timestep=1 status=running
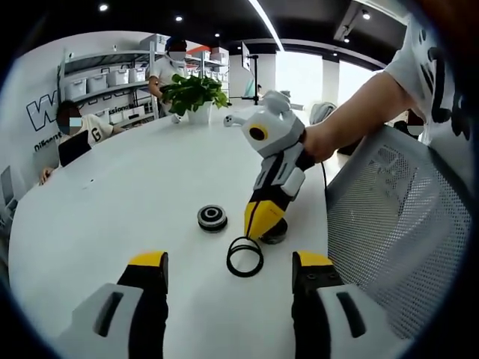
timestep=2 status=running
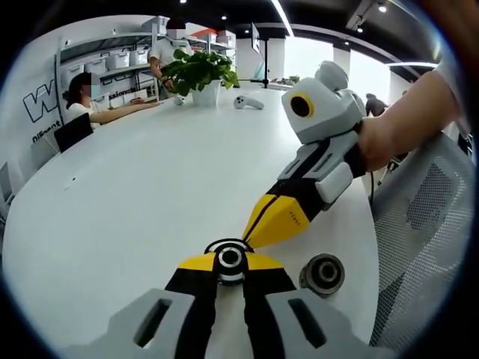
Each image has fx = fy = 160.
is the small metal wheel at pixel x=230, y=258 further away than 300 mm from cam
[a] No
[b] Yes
a
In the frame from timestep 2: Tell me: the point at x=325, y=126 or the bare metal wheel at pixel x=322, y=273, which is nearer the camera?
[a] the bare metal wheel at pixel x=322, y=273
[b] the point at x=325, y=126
a
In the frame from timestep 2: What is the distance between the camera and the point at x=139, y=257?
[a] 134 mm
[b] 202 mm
a
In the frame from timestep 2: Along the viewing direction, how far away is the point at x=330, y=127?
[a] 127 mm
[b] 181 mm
a
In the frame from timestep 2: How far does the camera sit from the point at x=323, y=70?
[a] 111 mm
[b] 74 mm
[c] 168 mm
a
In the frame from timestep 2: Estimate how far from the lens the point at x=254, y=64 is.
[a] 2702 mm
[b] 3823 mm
b
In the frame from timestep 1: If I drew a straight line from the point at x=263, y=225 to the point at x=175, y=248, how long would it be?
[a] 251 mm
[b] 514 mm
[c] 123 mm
c
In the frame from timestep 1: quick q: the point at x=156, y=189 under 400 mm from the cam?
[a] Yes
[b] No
a
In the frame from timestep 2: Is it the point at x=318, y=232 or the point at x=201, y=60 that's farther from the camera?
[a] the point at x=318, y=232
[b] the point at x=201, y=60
b
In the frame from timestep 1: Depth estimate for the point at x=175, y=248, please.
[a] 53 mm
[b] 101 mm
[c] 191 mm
c
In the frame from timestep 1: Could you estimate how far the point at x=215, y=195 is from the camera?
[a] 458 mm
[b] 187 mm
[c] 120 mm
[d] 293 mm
d
